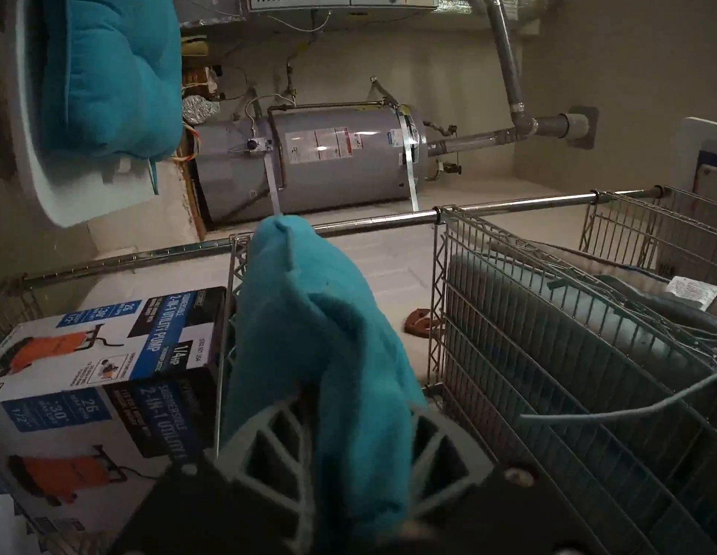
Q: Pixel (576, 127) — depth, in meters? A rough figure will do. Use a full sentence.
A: The range from the camera to pixel (576, 127) is 2.3 metres.
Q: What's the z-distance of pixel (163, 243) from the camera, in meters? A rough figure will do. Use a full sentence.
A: Relative to the camera, pixel (163, 243) sits at a depth of 2.0 metres.
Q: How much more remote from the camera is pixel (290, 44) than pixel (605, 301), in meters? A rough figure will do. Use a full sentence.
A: The distance from the camera to pixel (290, 44) exceeds that to pixel (605, 301) by 2.0 metres.
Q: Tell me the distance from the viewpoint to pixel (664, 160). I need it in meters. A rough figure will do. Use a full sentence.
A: From where the picture was taken, pixel (664, 160) is about 1.8 metres away.
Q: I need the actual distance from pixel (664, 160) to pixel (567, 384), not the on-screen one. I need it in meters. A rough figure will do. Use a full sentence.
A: Between pixel (664, 160) and pixel (567, 384), the distance is 2.2 metres.
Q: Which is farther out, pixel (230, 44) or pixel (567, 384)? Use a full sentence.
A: Of pixel (230, 44) and pixel (567, 384), the one with the larger depth is pixel (230, 44).
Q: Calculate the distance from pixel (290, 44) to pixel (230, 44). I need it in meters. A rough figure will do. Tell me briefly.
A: Straight-line distance, pixel (290, 44) to pixel (230, 44): 0.4 metres.
